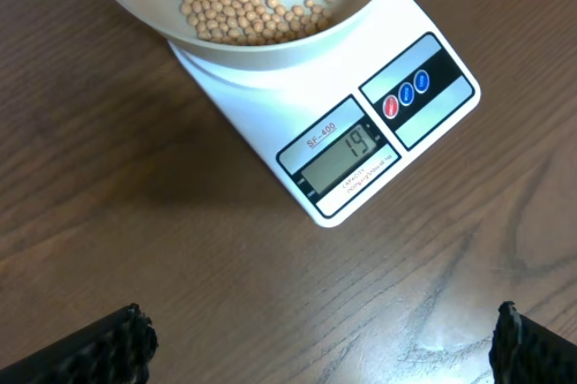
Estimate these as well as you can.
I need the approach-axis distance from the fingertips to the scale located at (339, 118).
roughly 17.9 cm

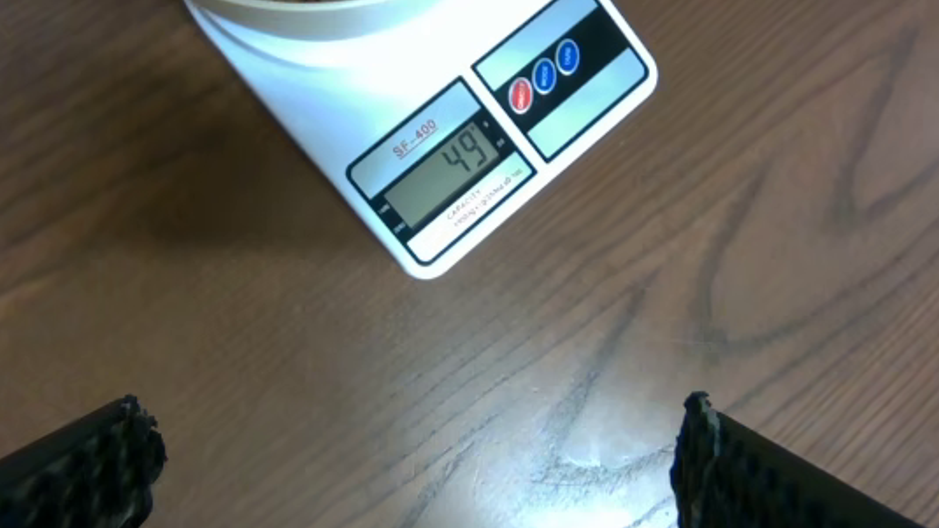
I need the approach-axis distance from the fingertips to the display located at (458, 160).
roughly 17.1 cm

